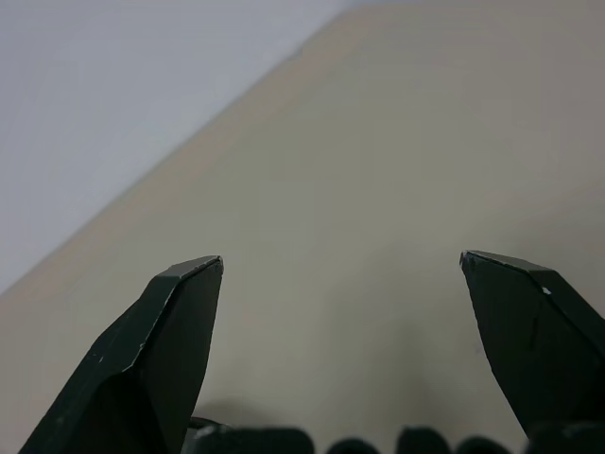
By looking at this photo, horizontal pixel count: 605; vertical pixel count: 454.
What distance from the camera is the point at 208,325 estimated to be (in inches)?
3.47

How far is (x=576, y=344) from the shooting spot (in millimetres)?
62

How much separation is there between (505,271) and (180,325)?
0.069 meters

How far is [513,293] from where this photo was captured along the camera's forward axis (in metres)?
0.078

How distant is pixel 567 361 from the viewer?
0.209ft

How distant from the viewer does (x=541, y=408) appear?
7.0cm

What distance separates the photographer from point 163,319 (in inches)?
2.57

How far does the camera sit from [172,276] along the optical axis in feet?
0.250

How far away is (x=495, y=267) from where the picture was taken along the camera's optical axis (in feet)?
0.280

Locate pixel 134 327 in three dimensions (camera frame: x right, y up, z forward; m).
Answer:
(-0.028, -0.017, 0.063)

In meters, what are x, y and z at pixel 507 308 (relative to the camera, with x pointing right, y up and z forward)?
(0.046, -0.018, 0.080)

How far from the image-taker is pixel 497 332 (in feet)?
0.274

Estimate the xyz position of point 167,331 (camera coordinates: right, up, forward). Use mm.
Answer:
(-23, -18, 65)
